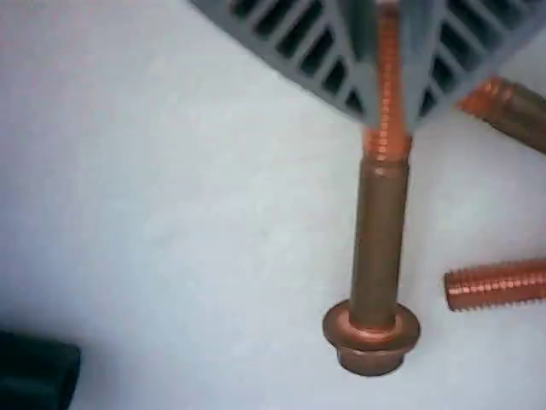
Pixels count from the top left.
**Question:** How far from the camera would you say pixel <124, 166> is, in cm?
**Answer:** 14.9 centimeters.

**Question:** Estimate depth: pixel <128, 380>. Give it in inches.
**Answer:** 5.7 inches.

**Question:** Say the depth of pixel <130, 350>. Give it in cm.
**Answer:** 14.7 centimeters.

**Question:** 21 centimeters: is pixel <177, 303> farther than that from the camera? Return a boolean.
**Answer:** False

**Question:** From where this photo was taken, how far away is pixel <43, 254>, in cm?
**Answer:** 15.0 centimeters.

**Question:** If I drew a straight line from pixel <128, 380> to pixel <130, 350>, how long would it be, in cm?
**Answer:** 1.0 centimeters.

